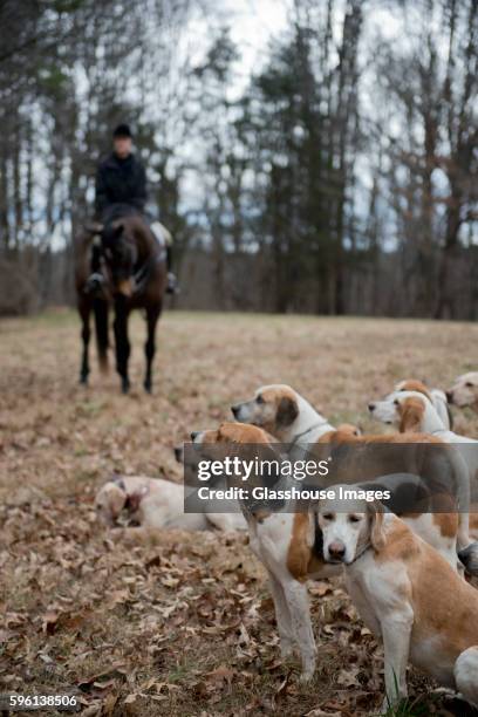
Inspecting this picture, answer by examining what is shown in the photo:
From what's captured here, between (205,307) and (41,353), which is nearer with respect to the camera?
(41,353)

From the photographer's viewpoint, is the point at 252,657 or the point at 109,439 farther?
the point at 109,439

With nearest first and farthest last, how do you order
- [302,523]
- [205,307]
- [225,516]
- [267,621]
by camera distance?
[302,523], [267,621], [225,516], [205,307]

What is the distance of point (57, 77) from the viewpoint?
12.4 metres

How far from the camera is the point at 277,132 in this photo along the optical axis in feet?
117

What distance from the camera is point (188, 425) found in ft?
32.2

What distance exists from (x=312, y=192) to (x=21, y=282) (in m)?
13.9

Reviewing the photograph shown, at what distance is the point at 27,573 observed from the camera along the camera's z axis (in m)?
5.75

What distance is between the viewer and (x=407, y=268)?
38812 mm

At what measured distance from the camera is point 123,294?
11.6 metres

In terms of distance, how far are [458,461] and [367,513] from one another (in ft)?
4.28

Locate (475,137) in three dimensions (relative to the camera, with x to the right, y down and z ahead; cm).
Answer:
(586, -548, 1873)

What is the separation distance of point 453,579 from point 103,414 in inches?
303

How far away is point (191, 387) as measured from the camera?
39.3 ft

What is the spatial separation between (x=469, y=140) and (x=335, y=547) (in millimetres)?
18981

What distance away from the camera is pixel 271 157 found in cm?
3625

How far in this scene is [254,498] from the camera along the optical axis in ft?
13.2

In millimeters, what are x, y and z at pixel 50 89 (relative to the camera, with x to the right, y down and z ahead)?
(-3248, -4645, 13031)

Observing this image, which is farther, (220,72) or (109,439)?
(220,72)

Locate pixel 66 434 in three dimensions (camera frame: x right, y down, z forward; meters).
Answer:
(-2.22, 0.97, 9.68)

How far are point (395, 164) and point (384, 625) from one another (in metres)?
28.0

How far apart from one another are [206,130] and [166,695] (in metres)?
34.1

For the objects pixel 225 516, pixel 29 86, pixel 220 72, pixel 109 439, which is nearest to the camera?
pixel 225 516
